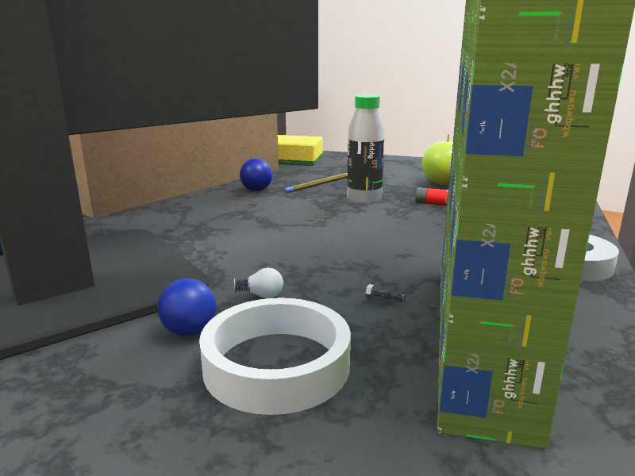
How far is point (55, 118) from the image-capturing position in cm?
37.3

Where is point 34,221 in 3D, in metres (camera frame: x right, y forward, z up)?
(-0.204, 0.385, 0.012)

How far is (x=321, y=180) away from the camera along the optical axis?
733mm

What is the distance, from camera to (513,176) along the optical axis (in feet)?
0.747

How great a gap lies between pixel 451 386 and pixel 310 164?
0.599 meters

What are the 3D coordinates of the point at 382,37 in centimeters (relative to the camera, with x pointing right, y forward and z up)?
(37.8, 311.4, 117.1)

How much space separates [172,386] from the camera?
0.322 meters

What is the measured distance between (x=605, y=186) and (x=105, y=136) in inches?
107.96

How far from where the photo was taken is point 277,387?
0.957 ft

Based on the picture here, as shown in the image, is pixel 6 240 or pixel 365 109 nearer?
pixel 6 240

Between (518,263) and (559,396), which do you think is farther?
(559,396)

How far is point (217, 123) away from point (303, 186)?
0.463 feet

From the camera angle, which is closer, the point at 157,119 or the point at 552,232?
the point at 552,232

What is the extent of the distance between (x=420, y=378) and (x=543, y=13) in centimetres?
21.4

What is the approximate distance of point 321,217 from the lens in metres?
0.607

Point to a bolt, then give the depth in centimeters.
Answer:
(382, 293), 42.0 centimeters

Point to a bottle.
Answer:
(365,151)

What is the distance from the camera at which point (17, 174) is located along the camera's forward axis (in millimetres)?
369

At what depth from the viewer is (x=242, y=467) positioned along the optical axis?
0.861 ft
